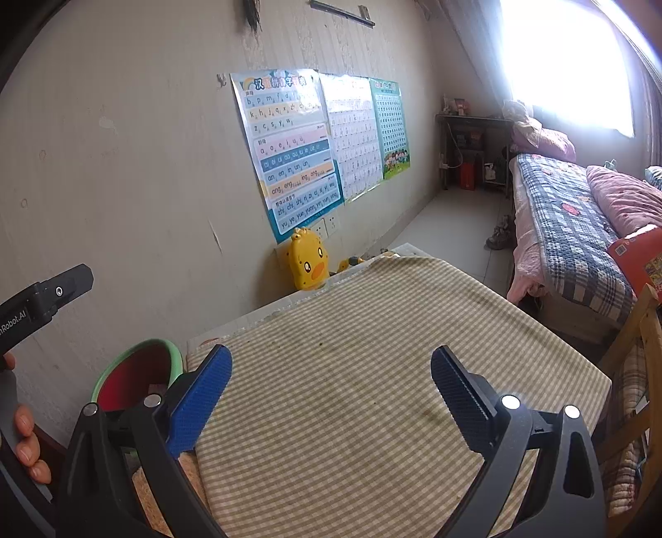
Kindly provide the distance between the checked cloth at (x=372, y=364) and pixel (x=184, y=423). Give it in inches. 12.0
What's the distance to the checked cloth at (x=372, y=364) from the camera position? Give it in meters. 0.338
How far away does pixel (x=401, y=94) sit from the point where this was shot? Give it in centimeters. 126.0
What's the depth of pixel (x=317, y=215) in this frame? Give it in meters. 0.956
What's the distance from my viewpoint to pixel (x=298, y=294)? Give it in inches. 19.7
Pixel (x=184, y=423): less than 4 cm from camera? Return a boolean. false
